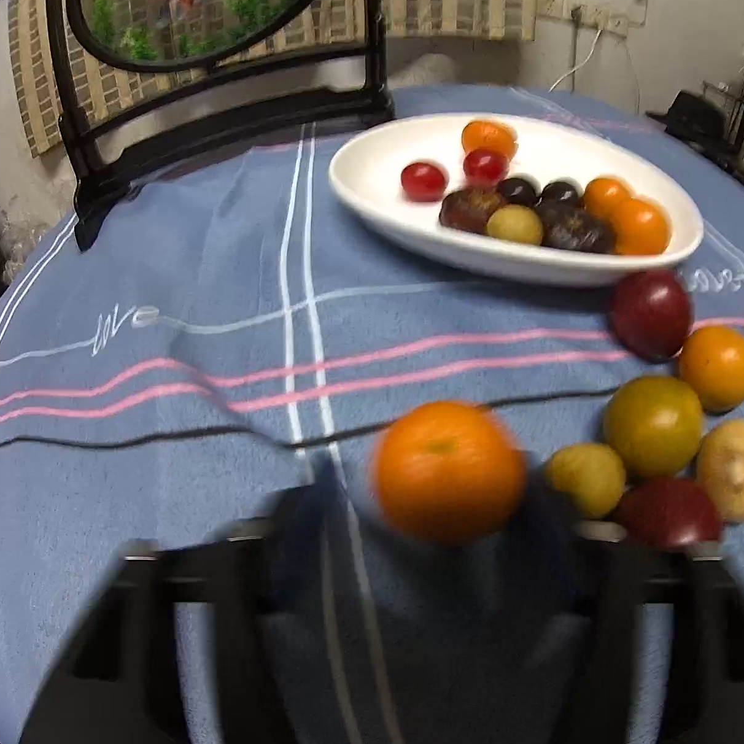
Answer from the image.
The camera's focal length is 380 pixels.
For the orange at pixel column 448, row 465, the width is 4.3cm.
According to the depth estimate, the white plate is 24.0cm from the camera.
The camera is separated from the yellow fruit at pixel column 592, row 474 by 10.3cm.
